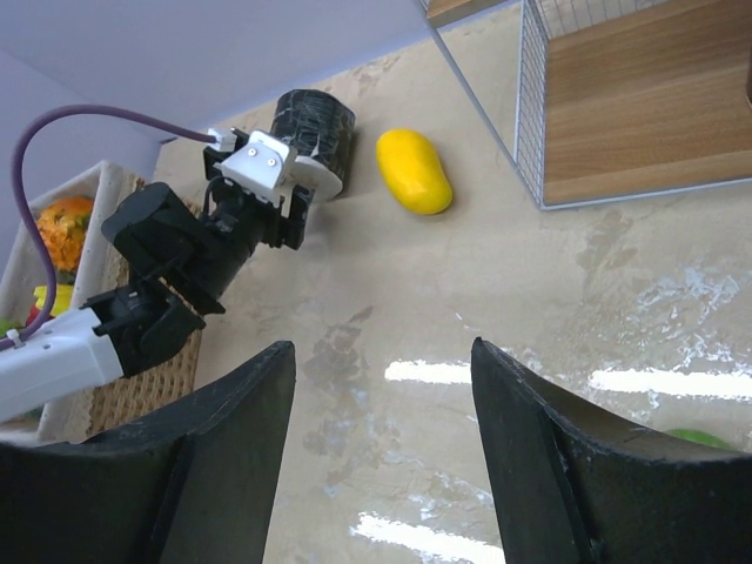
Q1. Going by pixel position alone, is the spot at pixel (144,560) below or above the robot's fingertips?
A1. below

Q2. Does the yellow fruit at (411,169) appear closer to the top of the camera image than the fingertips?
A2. yes

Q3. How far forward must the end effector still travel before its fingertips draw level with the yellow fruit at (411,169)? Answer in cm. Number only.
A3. 32.1

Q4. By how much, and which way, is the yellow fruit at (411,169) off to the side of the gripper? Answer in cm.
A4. right 2.8

